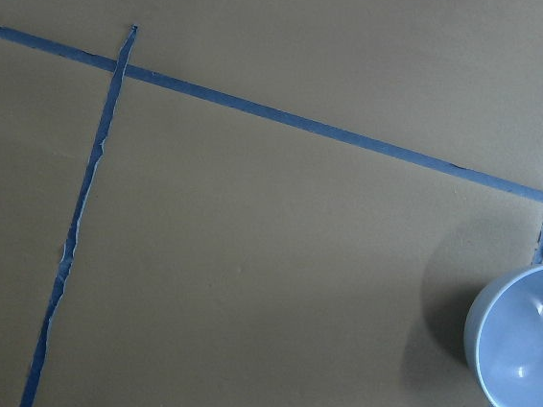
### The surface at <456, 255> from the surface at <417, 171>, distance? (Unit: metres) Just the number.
0.084

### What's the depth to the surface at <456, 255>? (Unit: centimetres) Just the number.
40.2

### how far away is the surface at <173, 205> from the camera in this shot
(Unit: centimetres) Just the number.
37.2

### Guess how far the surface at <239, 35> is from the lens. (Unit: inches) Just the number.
14.7

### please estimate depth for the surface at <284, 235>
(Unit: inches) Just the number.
15.1

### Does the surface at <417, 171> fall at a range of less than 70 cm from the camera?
Yes

